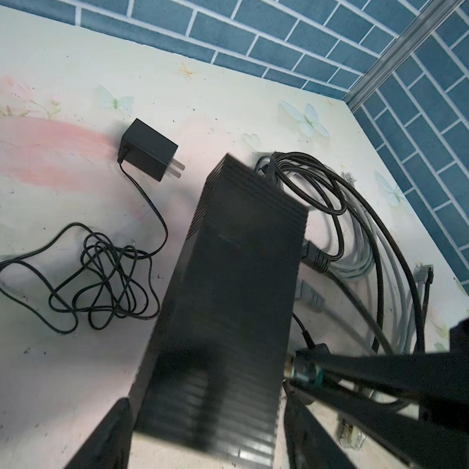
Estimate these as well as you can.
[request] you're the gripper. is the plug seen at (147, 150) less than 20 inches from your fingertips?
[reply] yes
